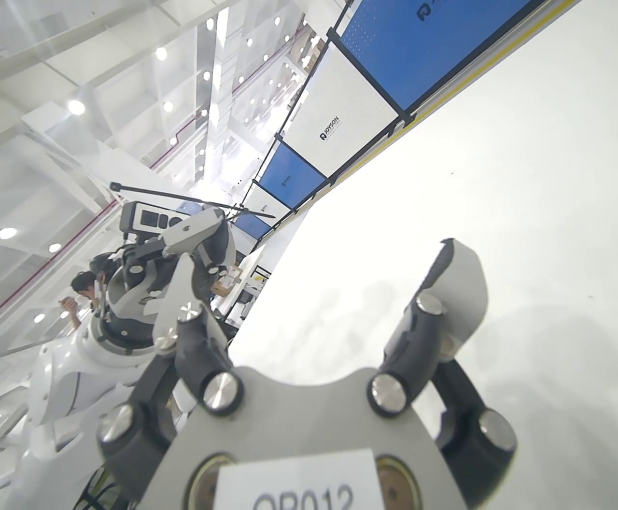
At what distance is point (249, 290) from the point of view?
5.639 ft

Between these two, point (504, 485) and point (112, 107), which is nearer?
point (504, 485)

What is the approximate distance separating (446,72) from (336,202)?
206.8cm

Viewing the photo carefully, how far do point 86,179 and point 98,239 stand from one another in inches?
58.95

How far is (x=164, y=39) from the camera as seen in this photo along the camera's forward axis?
13.579 feet

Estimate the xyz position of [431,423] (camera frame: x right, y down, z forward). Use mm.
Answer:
(76, 115, 140)

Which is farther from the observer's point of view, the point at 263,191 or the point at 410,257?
the point at 263,191

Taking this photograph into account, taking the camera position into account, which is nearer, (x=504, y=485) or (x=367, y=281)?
(x=504, y=485)

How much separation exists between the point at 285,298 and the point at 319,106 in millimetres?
2498

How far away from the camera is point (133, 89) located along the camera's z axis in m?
4.61

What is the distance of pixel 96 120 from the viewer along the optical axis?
4.42 m

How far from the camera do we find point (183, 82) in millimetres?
5223

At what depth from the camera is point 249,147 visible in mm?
6219

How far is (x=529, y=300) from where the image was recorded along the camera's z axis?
139 millimetres

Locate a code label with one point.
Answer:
(295, 485)

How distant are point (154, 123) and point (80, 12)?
7.169ft

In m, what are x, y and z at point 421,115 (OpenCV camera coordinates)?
(0.988, -1.177, 1.986)

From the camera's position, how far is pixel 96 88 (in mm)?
4013
